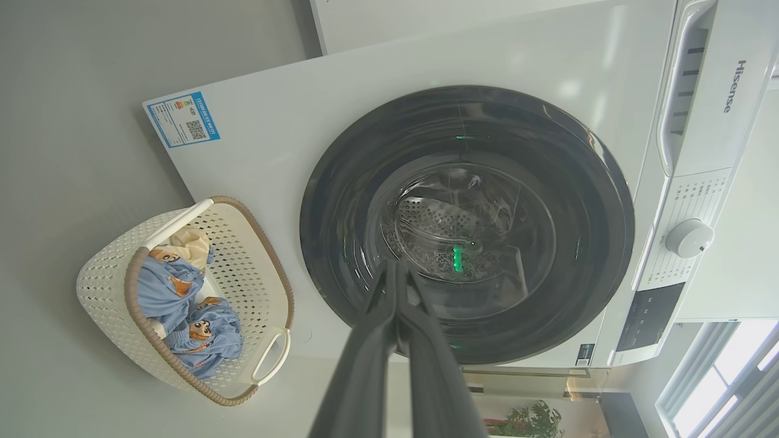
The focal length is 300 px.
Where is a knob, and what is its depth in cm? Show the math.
Position in the image: (688, 237)
Edge pixels: (675, 254), (701, 221)
Size in pixels = sqrt((701 - 675)^2 + (254 - 221)^2) = 42 px
Physical size: about 5.2 cm
Depth = focal length * physical size / size in pixels = 300 * 5.2 / 42 = 37.1 cm
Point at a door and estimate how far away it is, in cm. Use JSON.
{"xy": [468, 225], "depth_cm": 50.6}
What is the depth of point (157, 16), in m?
0.522
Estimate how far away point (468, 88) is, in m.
0.338
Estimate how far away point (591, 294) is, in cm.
43.7
